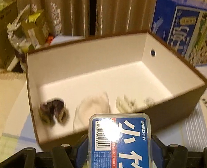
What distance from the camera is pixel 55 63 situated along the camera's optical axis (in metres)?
0.407

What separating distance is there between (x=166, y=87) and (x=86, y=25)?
4.002ft

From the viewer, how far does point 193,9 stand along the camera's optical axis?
366 millimetres

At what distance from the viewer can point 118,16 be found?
143.5 cm

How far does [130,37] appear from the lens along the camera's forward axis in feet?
1.464

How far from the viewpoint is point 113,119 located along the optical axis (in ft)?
0.449

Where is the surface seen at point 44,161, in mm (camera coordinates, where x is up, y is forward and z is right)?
(-46, 88, -37)

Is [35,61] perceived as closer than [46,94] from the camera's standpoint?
Yes

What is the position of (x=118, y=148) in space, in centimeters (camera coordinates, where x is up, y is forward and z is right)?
(-5.0, 12.2, 1.1)

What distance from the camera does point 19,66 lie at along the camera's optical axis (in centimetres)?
110.0

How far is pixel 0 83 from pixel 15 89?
14.1cm

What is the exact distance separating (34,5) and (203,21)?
1.529 metres

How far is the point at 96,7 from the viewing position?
4.522 feet

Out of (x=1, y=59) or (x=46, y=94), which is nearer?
(x=46, y=94)

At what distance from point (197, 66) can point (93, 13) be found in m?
1.177

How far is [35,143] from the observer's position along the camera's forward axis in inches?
12.32

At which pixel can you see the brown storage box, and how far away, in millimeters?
[169, 114], 298 millimeters

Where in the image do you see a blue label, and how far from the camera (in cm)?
[121,148], 12.2 cm

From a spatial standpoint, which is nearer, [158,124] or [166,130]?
[158,124]
